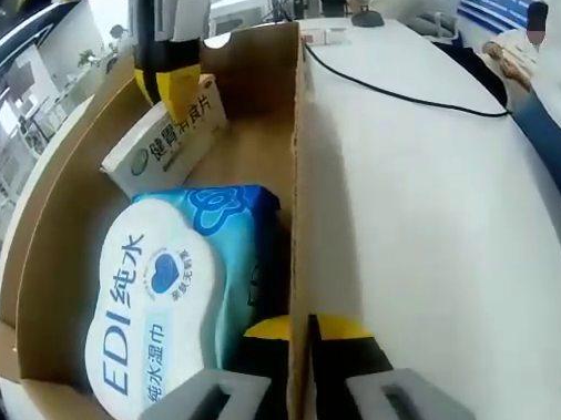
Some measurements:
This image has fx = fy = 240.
(1) closest to cam between the spot at 442,54 and the white desk located at 436,231?
Solution: Pretty sure it's the white desk located at 436,231.
(2) Is it the spot at 408,162 or the spot at 447,71 that's farther from the camera?
Solution: The spot at 447,71 is more distant.
(3) At what distance from the camera does the spot at 271,80 appear?
Solution: Close to 200 mm.
(4) Along the viewing direction, how far away is the spot at 462,144?
Solution: About 170 mm from the camera.
(5) how far apart the white desk located at 436,231 and the spot at 261,41
Solution: Straight line: 211 mm.
